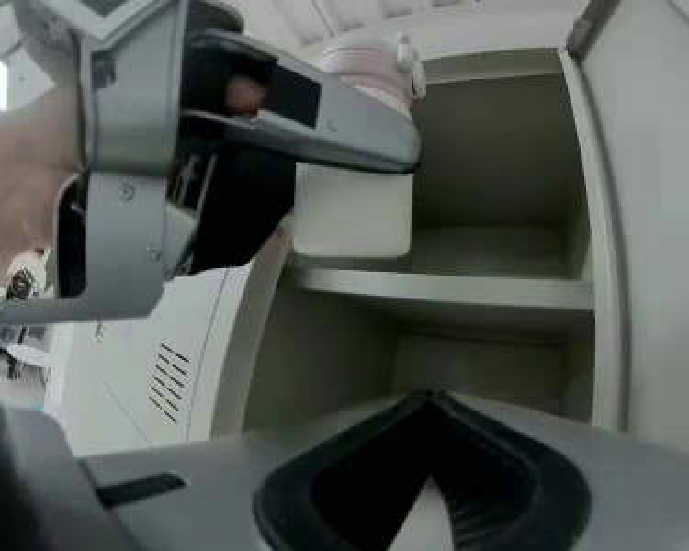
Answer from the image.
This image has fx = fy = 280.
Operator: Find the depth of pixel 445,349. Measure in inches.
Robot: Its depth is about 20 inches.
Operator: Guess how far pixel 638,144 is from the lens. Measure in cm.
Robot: Depth: 8 centimeters.
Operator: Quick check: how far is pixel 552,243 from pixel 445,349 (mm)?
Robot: Roughly 298 millimeters in a straight line.
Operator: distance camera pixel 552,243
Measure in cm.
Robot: Looks like 43 centimeters.
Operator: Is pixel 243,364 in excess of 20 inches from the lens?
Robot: no
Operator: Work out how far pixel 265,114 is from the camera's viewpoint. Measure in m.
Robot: Its depth is about 0.09 meters.
